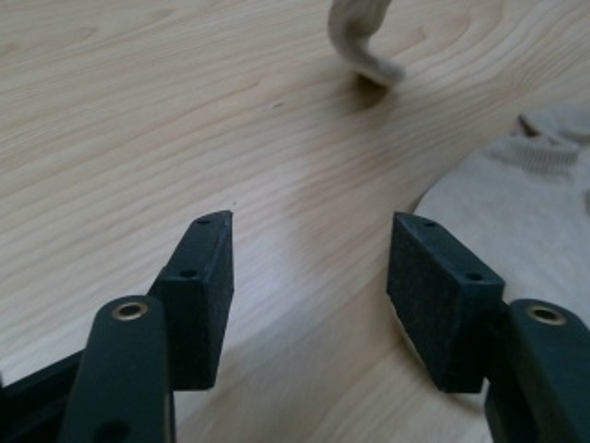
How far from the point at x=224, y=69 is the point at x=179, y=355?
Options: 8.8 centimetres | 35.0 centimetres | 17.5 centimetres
17.5 centimetres
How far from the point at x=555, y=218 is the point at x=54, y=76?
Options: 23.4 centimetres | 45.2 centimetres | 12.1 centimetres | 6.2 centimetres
23.4 centimetres
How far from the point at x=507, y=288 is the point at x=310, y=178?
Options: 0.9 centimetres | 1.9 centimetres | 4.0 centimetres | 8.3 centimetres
8.3 centimetres
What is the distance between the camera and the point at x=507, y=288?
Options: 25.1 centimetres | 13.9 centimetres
13.9 centimetres
